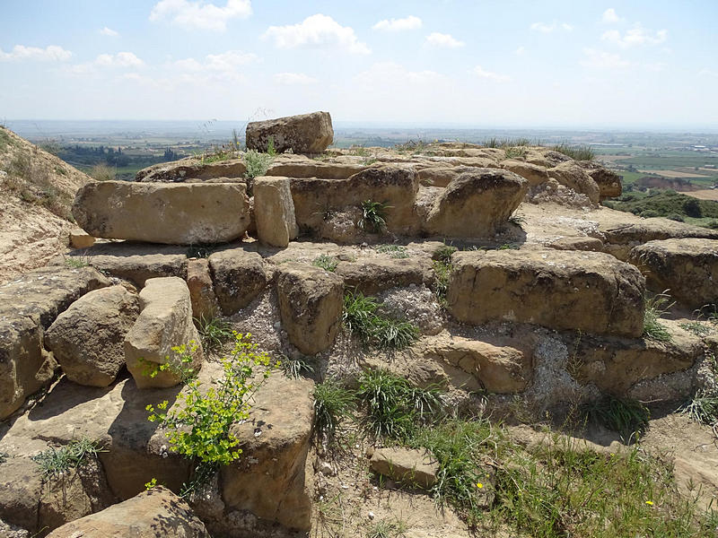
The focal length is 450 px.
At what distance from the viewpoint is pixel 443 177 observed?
678 centimetres

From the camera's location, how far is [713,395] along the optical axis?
14.9 feet

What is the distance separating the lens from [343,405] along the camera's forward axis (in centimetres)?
404

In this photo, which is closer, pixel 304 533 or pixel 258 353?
pixel 304 533

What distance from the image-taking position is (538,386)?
446 cm

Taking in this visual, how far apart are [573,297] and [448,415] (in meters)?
1.76

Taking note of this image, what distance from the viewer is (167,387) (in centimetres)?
362

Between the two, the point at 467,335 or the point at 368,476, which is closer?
the point at 368,476

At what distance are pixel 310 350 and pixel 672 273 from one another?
4384 millimetres

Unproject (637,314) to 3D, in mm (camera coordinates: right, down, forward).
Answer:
(2815, 458, 4559)

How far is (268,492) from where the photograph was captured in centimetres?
316

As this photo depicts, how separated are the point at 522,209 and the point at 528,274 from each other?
9.66ft

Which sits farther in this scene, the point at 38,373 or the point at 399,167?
the point at 399,167

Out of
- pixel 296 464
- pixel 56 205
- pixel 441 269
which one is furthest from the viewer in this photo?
pixel 56 205

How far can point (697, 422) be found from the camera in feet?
14.3

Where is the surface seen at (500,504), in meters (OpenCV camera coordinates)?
(1.10, 1.84, 3.53)

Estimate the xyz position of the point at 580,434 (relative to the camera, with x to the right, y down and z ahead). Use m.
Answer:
(2.07, 1.55, 4.22)

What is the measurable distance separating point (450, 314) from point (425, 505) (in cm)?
199

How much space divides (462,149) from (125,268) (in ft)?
22.4

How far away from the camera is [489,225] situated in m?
5.89

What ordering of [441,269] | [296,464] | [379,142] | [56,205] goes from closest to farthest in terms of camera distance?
1. [296,464]
2. [441,269]
3. [56,205]
4. [379,142]

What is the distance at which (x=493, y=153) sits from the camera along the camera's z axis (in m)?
8.91

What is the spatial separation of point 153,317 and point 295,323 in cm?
130
